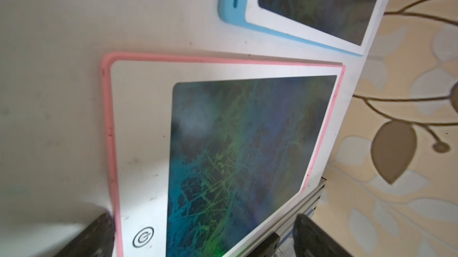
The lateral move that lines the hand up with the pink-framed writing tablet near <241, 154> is 1 inch right.
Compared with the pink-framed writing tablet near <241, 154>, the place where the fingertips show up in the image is lower.
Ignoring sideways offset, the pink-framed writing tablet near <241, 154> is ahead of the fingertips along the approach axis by 2 inches.
